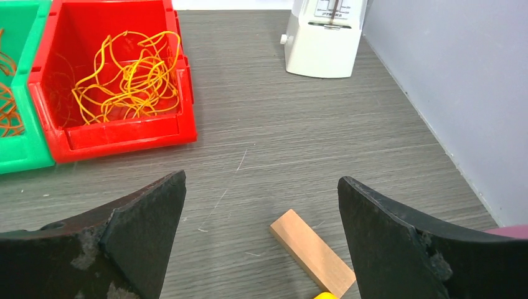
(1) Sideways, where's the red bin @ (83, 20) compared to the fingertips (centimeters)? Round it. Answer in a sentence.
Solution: Relative to the jaws, the side-to-side position of the red bin @ (83, 20) is 20 centimeters to the left.
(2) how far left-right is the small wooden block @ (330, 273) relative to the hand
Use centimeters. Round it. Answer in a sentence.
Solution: Taken left-right from the claw, the small wooden block @ (330, 273) is located 5 centimeters to the right.
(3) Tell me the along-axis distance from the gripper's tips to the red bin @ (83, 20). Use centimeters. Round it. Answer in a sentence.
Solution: Along the tool axis, the red bin @ (83, 20) sits beyond the tool tip by 22 centimeters.
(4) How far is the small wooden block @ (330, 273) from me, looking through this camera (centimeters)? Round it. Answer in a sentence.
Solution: The depth at the small wooden block @ (330, 273) is 21 centimeters.
